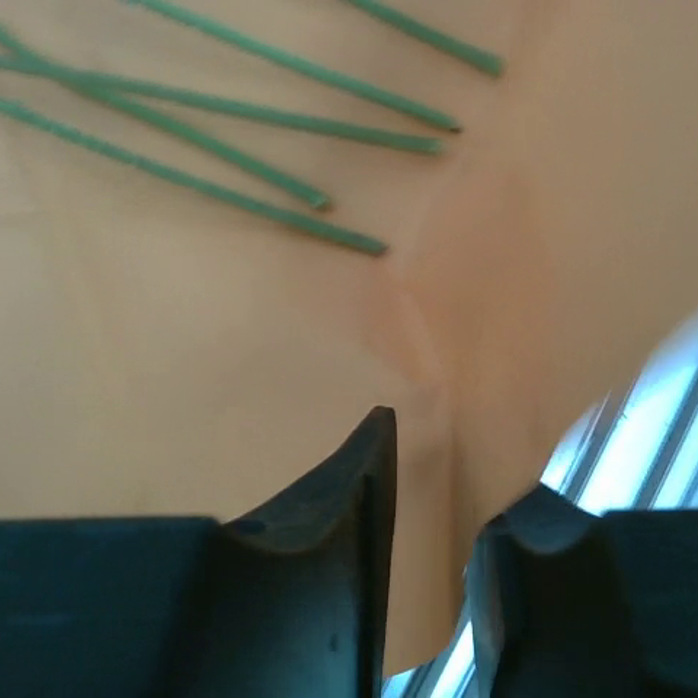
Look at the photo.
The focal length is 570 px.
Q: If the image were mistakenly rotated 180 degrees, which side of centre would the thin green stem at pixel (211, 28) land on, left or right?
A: right
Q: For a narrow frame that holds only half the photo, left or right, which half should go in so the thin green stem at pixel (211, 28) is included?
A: left
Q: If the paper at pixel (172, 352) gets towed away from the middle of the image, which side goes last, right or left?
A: right
